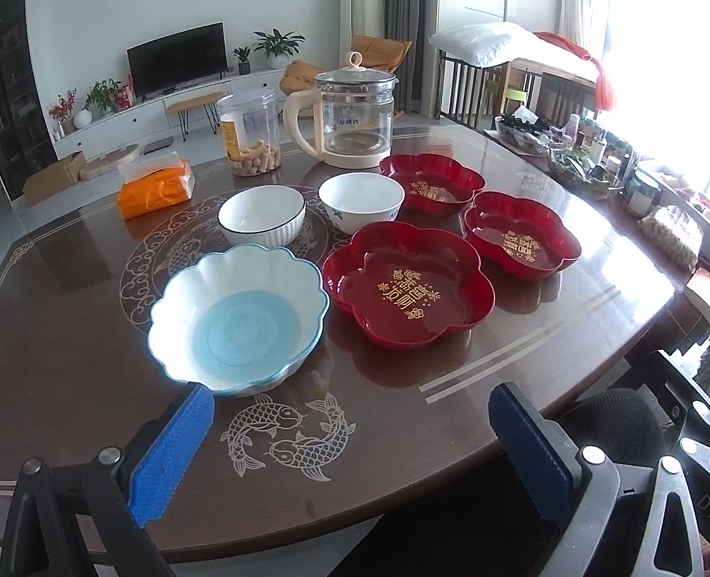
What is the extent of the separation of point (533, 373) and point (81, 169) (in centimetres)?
319.7

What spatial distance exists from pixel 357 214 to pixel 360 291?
0.307ft

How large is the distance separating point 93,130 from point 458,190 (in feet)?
9.942

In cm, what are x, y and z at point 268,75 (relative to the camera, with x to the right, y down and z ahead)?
(-73.0, -182.5, 230.0)

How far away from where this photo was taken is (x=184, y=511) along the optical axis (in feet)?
0.642

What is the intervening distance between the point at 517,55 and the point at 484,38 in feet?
0.745

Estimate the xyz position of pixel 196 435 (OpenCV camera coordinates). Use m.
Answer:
(-0.053, 0.049, 0.092)

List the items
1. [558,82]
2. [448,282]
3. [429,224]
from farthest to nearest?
[558,82] > [429,224] > [448,282]

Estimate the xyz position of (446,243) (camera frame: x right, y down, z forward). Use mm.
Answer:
(111, -55, 383)

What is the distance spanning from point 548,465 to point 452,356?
0.816ft

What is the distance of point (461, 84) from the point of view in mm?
1968

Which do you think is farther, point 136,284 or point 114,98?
point 114,98

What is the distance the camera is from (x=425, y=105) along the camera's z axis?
2360 millimetres

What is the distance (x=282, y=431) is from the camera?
256 mm

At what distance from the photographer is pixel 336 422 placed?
26.4 centimetres

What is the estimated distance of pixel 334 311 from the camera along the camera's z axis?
35.0cm

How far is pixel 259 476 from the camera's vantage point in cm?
22.6

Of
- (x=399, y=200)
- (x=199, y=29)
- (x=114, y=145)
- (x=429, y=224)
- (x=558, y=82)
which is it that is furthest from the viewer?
(x=558, y=82)

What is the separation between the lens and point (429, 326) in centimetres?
32.7

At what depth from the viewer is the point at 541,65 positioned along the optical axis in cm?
155.3

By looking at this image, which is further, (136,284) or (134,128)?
(134,128)

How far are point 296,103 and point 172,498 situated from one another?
1.930 ft

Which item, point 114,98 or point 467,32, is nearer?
point 467,32
